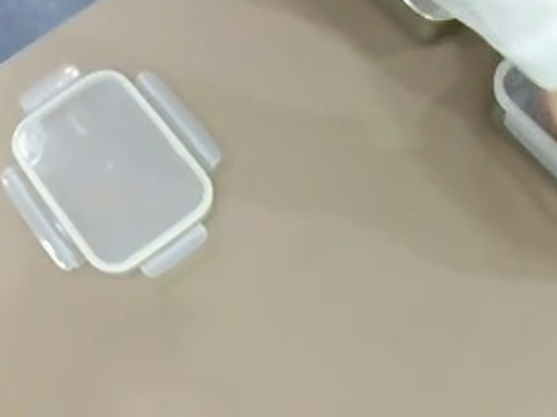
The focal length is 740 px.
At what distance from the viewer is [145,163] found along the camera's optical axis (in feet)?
2.165

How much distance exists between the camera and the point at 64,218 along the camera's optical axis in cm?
64.0

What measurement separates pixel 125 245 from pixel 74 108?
0.148m

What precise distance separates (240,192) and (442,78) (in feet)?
0.749

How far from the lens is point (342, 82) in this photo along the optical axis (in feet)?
2.292

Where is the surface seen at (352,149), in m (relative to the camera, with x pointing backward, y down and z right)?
(-0.674, -0.054, 0.068)

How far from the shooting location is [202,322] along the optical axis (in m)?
0.616

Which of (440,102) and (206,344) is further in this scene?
(440,102)

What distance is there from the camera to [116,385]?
0.596 meters

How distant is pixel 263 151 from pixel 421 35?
19.6 centimetres

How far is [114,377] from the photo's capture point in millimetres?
598

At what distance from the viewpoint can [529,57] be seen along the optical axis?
50.9cm

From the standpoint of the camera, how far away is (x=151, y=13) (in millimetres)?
725

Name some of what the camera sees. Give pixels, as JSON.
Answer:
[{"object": "clear airtight container", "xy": [523, 116]}]

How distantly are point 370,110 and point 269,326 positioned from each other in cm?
22.5

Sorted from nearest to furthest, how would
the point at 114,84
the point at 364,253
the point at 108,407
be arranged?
the point at 108,407 < the point at 364,253 < the point at 114,84

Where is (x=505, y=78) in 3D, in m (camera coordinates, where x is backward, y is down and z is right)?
(-0.643, -0.119, 0.206)

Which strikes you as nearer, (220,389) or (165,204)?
(220,389)
